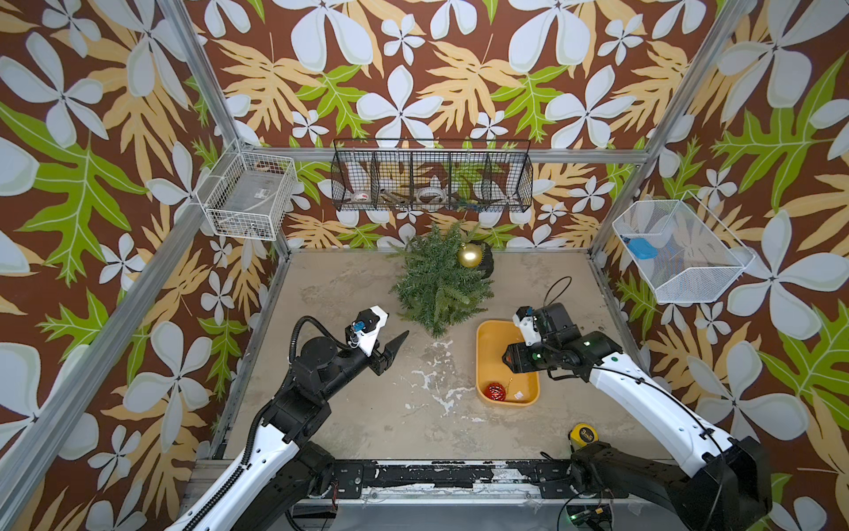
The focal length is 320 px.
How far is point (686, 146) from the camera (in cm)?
83.3
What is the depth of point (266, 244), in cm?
115.8
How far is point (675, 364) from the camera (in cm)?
86.3
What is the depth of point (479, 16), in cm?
71.0
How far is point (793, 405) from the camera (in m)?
0.58
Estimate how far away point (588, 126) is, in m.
0.91
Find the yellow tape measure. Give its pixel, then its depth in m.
(581, 434), 0.802 m
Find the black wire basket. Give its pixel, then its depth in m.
(473, 175), 0.991 m
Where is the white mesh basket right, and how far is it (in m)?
(697, 261), 0.792 m
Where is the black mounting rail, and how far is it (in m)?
(542, 477), 0.757 m
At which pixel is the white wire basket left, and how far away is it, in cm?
(247, 194), 87.0 cm
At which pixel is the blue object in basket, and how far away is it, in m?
(640, 246), 0.877 m
